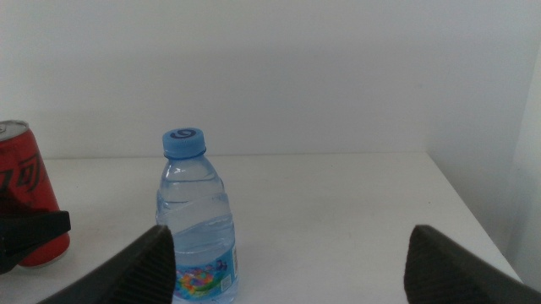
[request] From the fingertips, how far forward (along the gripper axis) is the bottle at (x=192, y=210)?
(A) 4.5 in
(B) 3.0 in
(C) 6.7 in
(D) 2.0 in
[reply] C
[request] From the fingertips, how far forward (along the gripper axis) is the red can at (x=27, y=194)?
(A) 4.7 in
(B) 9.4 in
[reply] B
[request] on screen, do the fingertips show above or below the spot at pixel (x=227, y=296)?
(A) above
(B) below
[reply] A
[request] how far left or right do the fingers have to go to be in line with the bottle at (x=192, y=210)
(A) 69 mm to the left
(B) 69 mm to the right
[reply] A
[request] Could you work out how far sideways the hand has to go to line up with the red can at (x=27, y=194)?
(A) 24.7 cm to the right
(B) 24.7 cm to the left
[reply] B
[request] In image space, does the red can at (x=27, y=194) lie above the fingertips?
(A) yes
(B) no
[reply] A
